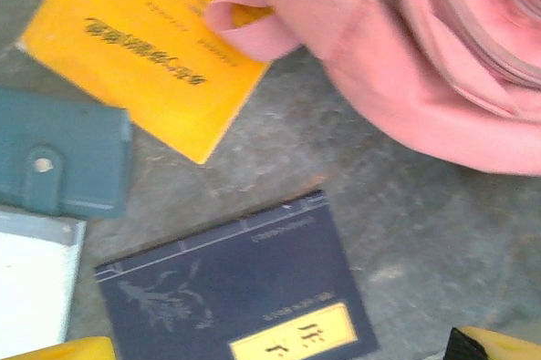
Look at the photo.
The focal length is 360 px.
If air were blown at the pale book located at (x=24, y=285) from the photo's middle outward, which way would the pale book located at (x=24, y=285) be pushed, right or left?
1: left
2: right
1: left
If the orange-yellow book located at (x=142, y=57) had been mistakenly moved to exactly where the navy book located at (x=234, y=313) is, which way would it need to go back in the image, left or right?
1: left
2: right
1: left
Reading the image from its left edge, does the navy book located at (x=234, y=313) come later than the pale book located at (x=24, y=285)?
1: no
2: yes
2: yes
Sweeping upward from the bottom border of the picture, would the pale book located at (x=24, y=285) be reached after the orange-yellow book located at (x=142, y=57)?
1: no
2: yes
1: no
After mirroring the image left-to-right, which would appear higher, the orange-yellow book located at (x=142, y=57) or the pale book located at (x=24, y=285)?
1: the pale book
2: the orange-yellow book
2: the orange-yellow book
